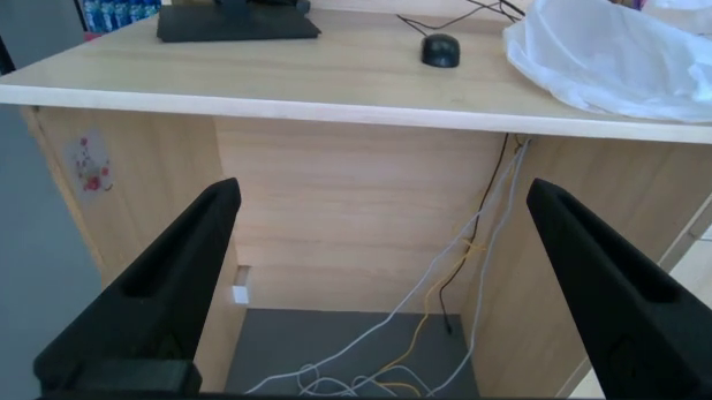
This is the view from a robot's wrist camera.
What's the z-distance of point (x=456, y=146) from the camera in inches?
Answer:
36.8 inches
Depth ordering question: point (x=297, y=148) in front of point (x=100, y=238) relative to the camera? Write 1 for yes and 0 for no.
Answer:
0
Camera-to-point (x=561, y=378) range in inches?
Answer:
29.2 inches
How far is point (x=561, y=378) located from point (x=23, y=84) in inches?
Answer:
37.0 inches
Estimate how far from the lens point (x=540, y=286) is. Report lengths in inches.
Answer:
32.4 inches
In terms of depth, which comes first from the camera: point (x=243, y=21) or point (x=23, y=84)?
Answer:
point (x=23, y=84)
